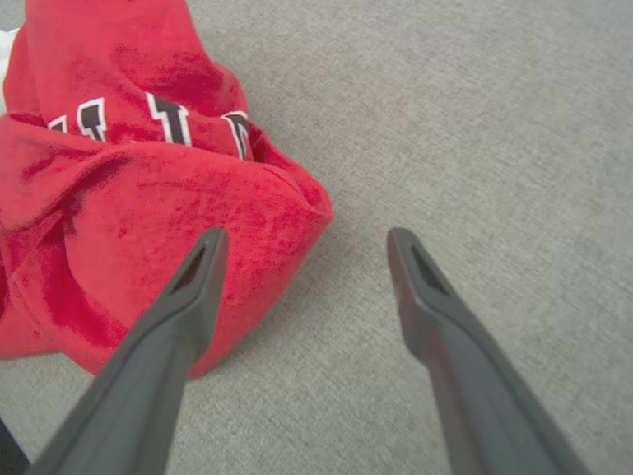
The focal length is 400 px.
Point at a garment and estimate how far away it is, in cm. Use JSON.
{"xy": [127, 160], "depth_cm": 13.2}
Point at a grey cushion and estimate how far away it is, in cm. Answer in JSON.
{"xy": [541, 102], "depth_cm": 21.3}
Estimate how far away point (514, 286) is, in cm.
17.5
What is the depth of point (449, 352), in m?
0.075
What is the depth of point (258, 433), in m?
0.171
